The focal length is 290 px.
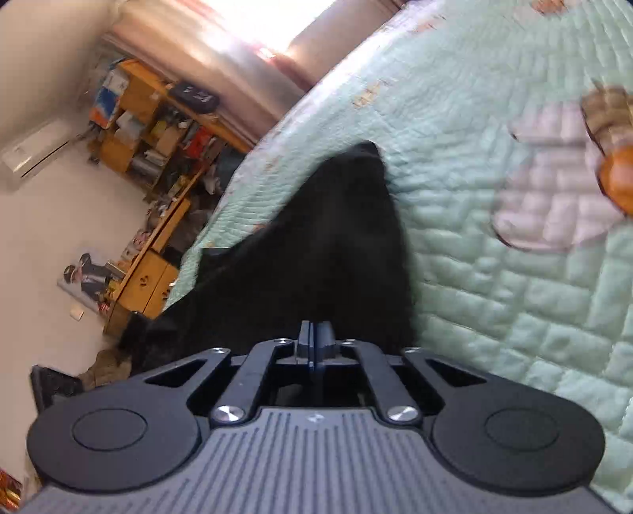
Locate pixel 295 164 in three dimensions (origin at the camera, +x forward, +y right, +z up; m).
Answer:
(0.586, -0.043, 0.190)

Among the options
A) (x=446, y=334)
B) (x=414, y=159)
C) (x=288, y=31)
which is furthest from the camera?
(x=288, y=31)

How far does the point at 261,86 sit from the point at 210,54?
549mm

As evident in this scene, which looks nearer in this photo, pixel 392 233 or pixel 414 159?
pixel 392 233

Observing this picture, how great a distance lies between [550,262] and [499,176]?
0.070 m

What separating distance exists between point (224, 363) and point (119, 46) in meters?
3.125

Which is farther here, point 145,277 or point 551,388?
point 145,277

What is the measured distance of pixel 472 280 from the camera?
131 millimetres

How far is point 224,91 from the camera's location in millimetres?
2120

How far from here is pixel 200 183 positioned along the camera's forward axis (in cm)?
238.6

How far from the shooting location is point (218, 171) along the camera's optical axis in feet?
7.739

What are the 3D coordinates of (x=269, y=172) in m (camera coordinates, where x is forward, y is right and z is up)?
(0.769, -0.126, 0.229)

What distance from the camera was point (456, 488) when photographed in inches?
1.31

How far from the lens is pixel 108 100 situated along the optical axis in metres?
1.833

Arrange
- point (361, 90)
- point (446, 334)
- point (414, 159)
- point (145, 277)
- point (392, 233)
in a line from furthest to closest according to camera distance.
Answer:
1. point (145, 277)
2. point (361, 90)
3. point (414, 159)
4. point (392, 233)
5. point (446, 334)

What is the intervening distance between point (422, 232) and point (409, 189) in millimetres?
51

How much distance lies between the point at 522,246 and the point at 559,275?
0.026 meters

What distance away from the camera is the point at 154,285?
1.549 metres

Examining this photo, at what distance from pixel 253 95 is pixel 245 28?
2.039 ft

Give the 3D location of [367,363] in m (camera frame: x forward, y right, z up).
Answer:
(0.080, 0.015, -0.030)

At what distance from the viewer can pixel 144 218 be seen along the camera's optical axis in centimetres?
231.9

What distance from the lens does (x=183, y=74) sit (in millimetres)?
2010

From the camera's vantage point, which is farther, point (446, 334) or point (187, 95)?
point (187, 95)
